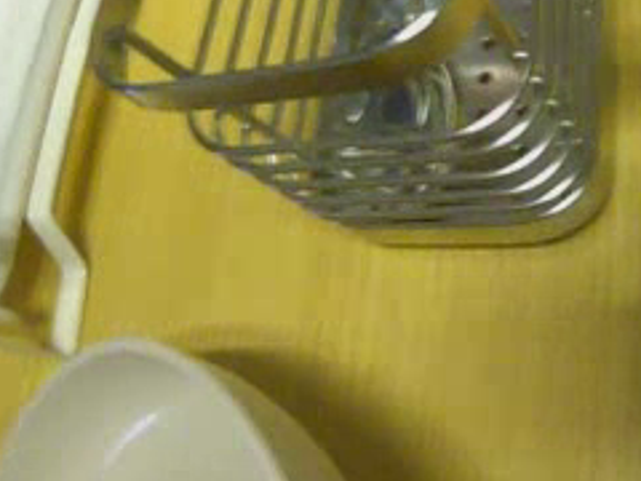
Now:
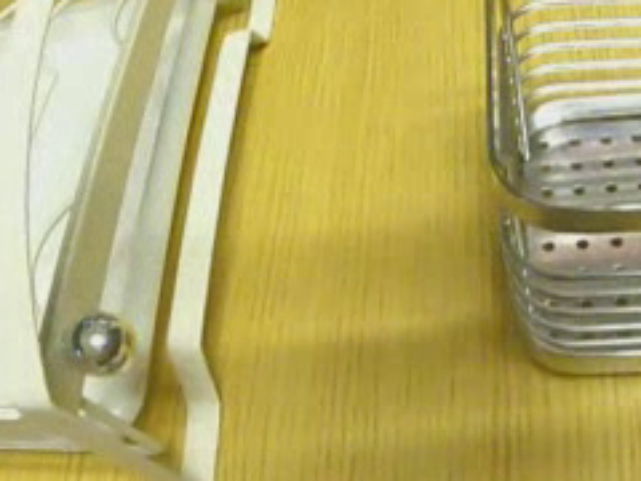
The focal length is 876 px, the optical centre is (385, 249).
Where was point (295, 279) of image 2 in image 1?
[163, 140]
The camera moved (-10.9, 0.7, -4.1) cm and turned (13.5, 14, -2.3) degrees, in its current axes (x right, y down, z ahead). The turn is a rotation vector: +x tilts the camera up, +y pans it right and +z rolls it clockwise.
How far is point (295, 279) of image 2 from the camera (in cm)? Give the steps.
Same point in image 1: (163, 140)
Lens distortion: too large to triangulate
Depth ≈ 30.0 cm
